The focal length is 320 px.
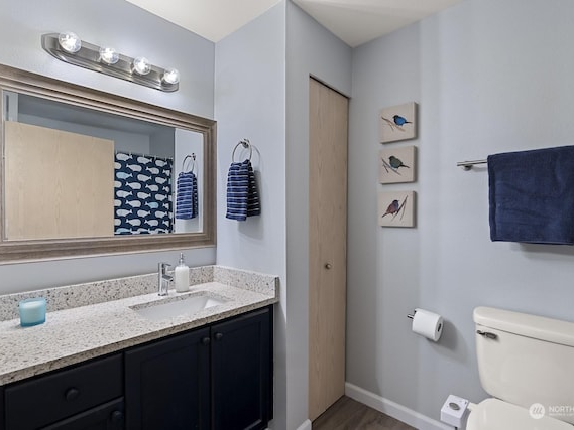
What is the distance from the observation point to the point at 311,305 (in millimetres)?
1923

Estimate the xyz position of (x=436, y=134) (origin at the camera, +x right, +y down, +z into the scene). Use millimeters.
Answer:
(862, -466, 1835)

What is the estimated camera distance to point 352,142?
2204 mm

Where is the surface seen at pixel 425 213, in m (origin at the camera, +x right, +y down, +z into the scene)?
(0.82, -0.01, 1.88)

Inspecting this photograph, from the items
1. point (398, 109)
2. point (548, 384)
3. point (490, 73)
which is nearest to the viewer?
point (548, 384)

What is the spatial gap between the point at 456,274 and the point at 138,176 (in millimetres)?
1867

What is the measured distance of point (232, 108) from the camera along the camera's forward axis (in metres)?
2.00

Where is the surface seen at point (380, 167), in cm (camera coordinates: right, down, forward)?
(60, -31, 204)

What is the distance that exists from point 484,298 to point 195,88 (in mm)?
2085

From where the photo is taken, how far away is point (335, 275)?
2127 mm

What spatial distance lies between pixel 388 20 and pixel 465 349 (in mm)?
1938

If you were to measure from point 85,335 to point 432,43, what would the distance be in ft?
7.41

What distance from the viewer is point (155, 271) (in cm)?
185

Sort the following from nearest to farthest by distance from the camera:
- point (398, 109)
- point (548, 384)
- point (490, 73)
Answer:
1. point (548, 384)
2. point (490, 73)
3. point (398, 109)

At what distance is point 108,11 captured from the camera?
166 cm

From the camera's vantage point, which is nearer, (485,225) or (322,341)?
(485,225)

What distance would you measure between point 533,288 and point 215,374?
1564mm

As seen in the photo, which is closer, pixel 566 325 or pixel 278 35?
pixel 566 325

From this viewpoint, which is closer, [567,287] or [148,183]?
[567,287]

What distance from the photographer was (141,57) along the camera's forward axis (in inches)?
68.5

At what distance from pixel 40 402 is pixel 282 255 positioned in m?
1.12

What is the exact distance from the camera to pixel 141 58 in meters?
1.71

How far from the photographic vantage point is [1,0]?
1361 mm
